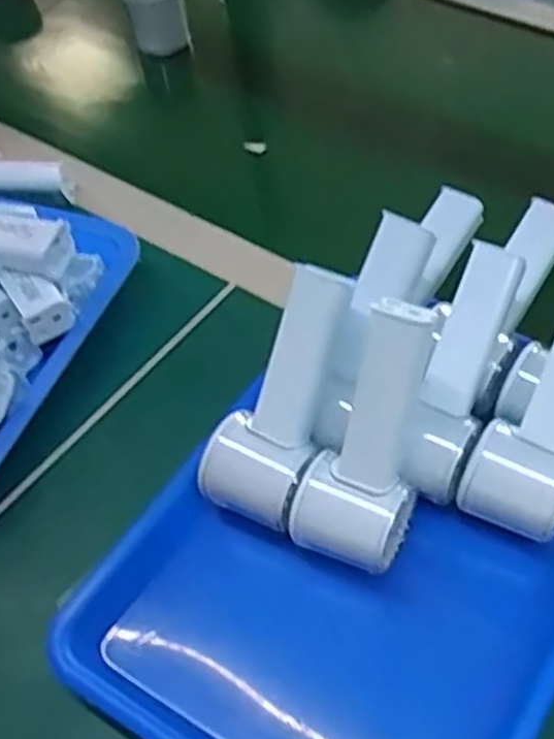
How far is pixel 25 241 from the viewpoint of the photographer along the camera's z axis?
565mm

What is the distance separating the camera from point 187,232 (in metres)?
0.685

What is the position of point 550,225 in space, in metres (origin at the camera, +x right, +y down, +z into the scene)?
(0.183, -0.095, 0.532)

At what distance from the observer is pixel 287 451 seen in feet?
1.523

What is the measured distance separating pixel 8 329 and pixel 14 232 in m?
0.065

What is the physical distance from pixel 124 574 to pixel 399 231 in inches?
10.30

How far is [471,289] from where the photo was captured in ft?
1.541

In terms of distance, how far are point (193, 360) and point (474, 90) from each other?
1.976ft

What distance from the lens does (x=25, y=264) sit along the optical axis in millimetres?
569

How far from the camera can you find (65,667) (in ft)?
1.398

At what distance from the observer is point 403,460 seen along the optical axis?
444 mm

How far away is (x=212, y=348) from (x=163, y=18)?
1.367ft

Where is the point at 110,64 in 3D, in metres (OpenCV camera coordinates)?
(-0.220, -0.408, 1.153)

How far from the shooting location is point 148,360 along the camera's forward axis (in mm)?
590

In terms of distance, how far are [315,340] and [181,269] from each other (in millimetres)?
208

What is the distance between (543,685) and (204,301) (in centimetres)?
36.9

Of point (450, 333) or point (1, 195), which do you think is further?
point (1, 195)

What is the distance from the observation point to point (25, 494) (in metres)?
0.537

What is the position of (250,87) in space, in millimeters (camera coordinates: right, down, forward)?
(-30, -353, 1061)
